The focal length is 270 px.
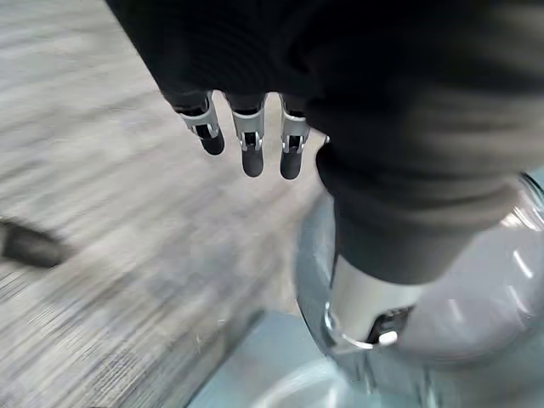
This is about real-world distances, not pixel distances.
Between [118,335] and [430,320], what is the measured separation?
0.52 metres

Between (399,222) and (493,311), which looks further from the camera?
(493,311)

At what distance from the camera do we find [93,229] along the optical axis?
490 millimetres

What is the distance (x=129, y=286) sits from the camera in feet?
1.69

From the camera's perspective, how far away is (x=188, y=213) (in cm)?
58.8

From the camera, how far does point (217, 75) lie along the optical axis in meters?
0.07

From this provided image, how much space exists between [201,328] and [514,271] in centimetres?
55.0

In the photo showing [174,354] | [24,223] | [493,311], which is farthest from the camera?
[174,354]

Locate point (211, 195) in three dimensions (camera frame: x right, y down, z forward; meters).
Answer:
(-0.155, -0.055, 0.623)

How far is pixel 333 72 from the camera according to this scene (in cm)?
5.3

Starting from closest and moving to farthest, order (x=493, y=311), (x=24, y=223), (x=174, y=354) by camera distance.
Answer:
(x=493, y=311)
(x=24, y=223)
(x=174, y=354)

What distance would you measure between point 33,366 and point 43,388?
0.04 m

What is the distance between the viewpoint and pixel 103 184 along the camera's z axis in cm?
50.4

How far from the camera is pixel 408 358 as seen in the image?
340 millimetres

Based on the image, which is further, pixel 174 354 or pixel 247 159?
pixel 174 354

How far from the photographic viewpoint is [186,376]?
0.56 meters

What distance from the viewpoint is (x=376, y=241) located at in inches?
2.86

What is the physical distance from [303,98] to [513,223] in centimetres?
33.3

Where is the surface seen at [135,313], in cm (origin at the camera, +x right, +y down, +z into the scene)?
(-27.4, 18.3, 51.7)

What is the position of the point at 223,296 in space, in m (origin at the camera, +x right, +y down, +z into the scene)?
(-0.125, 0.182, 0.622)

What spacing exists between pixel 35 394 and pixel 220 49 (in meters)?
0.62

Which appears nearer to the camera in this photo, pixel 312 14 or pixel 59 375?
pixel 312 14

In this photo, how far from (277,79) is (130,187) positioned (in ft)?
1.79
